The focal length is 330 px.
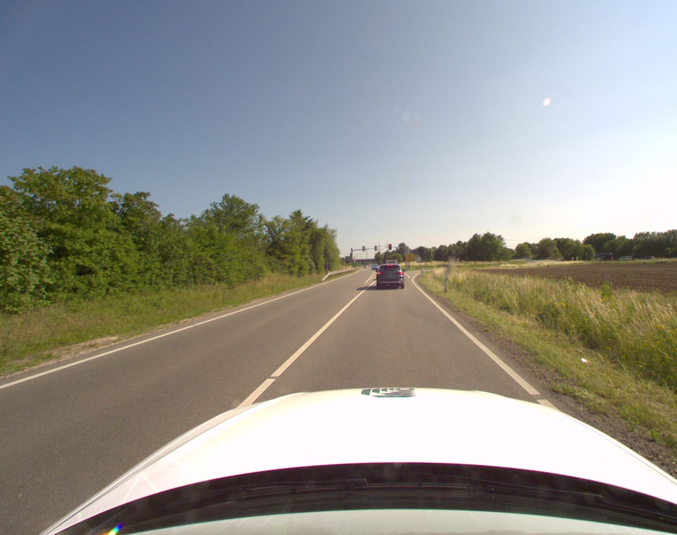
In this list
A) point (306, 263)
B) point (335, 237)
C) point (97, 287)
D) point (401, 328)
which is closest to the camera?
point (401, 328)

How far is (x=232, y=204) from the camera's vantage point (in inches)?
1157

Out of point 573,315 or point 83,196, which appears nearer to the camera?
point 573,315

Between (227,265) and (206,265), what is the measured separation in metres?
1.38

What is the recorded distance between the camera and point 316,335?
23.9 ft

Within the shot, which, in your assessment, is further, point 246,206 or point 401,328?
point 246,206

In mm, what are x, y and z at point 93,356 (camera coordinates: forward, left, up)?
(6338, 4157, -1511)

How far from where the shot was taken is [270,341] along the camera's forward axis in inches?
274

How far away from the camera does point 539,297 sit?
981 centimetres

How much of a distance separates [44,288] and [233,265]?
8756 millimetres

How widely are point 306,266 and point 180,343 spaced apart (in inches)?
1158

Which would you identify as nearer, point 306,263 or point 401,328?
point 401,328

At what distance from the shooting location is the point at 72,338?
8.01 m

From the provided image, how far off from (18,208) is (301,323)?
780 cm

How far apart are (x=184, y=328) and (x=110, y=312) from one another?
3.69 meters

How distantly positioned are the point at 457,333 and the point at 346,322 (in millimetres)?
2943

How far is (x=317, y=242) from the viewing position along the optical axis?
46.7 metres

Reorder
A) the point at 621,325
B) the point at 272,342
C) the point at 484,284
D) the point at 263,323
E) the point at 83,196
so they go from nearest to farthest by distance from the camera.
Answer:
the point at 621,325
the point at 272,342
the point at 263,323
the point at 83,196
the point at 484,284

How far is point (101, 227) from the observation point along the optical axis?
40.4 feet

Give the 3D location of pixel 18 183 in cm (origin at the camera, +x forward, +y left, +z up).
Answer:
(1119, 939, 248)

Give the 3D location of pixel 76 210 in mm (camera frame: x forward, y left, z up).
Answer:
(12411, 8686, 1906)

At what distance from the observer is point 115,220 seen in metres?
13.5

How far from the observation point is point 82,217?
472 inches
